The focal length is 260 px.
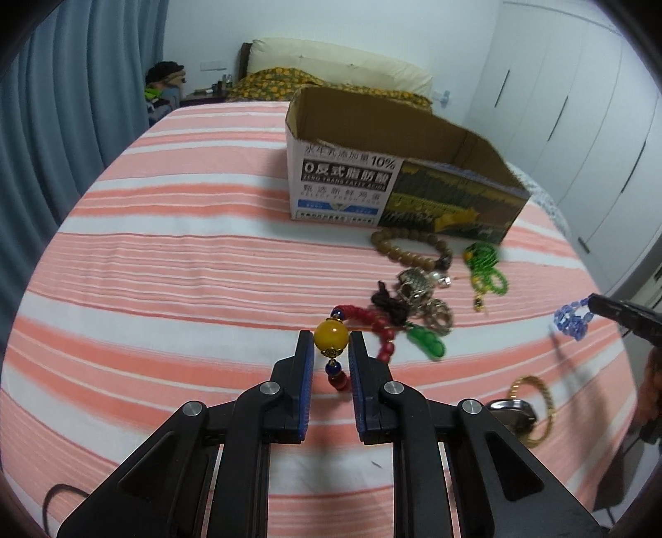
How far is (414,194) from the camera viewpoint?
22.2 cm

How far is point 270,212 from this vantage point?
0.786 feet

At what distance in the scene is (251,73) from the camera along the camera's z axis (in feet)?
5.143

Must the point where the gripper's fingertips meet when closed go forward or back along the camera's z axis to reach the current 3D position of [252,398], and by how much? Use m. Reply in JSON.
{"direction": "back", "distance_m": 0.060}

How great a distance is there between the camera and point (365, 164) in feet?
0.645

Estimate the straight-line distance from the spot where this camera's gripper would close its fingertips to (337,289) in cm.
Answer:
7.0

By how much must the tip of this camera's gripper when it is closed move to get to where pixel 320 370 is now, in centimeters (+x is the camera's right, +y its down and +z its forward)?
(-0.5, 2.6, 2.2)

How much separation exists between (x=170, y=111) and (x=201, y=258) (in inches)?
83.65

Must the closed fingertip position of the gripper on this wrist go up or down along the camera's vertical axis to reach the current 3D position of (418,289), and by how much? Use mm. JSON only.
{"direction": "up", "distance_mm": 23}

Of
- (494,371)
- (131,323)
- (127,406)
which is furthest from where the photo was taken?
(494,371)

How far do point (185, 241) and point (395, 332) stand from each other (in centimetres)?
18.8

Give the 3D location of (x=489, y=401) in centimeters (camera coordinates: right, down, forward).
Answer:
(12.4, 9.8, 15.0)

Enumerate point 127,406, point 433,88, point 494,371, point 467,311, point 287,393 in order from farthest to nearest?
point 433,88 → point 467,311 → point 494,371 → point 127,406 → point 287,393

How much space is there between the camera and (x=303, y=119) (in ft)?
1.062

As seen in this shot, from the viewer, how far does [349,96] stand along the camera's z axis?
0.988ft

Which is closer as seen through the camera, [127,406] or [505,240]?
[127,406]

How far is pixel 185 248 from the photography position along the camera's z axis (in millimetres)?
192

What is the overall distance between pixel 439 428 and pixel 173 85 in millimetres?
2494

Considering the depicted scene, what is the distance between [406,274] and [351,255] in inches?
2.01

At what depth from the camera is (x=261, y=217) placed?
0.233 m

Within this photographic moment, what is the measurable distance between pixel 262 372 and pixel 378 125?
36.6 centimetres

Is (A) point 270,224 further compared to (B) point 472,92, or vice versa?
(B) point 472,92

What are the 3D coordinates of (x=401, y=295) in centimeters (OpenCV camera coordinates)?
(5.7, 1.7, 19.5)

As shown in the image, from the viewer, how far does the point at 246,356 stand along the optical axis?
0.149 metres

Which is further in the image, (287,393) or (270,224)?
(270,224)

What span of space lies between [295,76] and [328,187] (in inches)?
76.69

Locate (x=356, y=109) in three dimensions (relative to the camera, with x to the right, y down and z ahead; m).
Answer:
(0.041, -0.241, 0.319)
